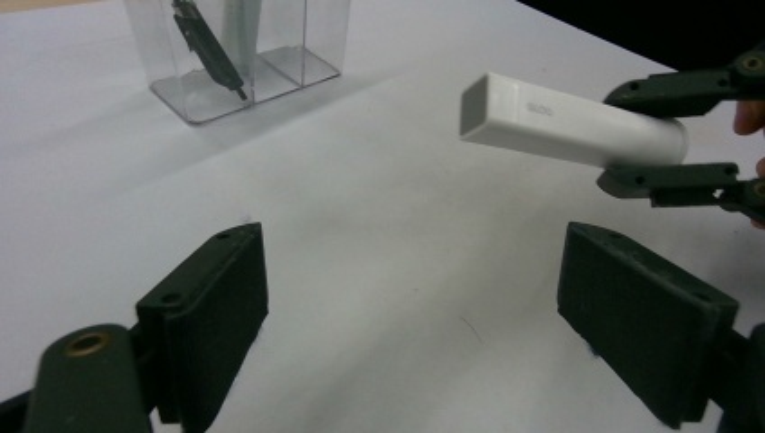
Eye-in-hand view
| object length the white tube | 9.1 cm |
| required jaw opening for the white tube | 2.3 cm |
